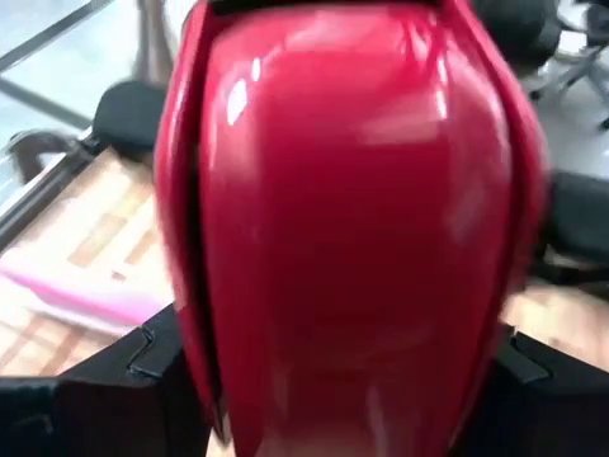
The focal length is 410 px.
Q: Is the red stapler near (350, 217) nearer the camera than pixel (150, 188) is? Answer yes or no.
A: Yes.
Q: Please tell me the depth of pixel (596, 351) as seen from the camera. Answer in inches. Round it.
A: I'd say 22in.
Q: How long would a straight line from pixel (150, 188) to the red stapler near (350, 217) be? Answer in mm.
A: About 534mm apart.
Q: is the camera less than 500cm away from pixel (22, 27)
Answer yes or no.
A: Yes.
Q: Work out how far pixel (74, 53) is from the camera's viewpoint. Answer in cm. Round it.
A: Roughly 209cm.
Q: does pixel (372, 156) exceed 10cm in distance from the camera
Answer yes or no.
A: No.
